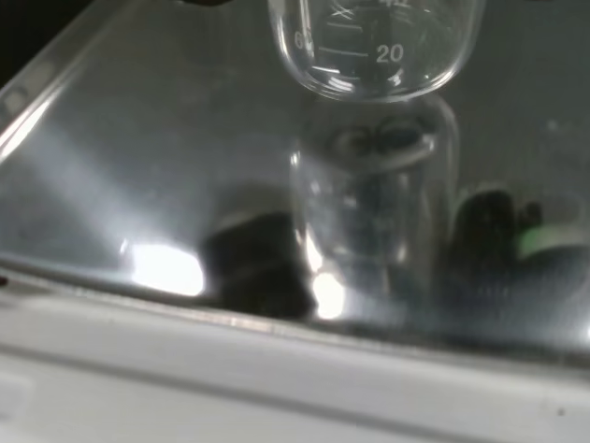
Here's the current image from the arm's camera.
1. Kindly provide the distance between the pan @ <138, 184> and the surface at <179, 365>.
2.0in
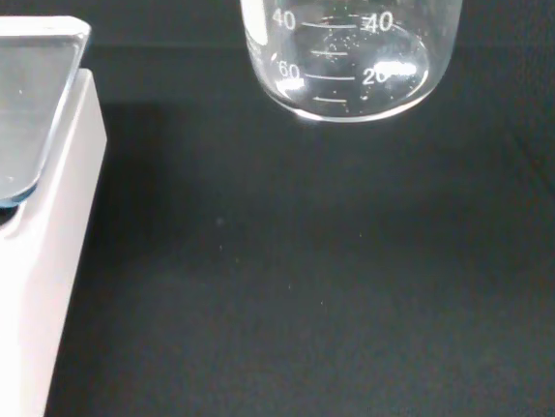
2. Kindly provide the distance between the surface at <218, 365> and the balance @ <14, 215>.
4.0in
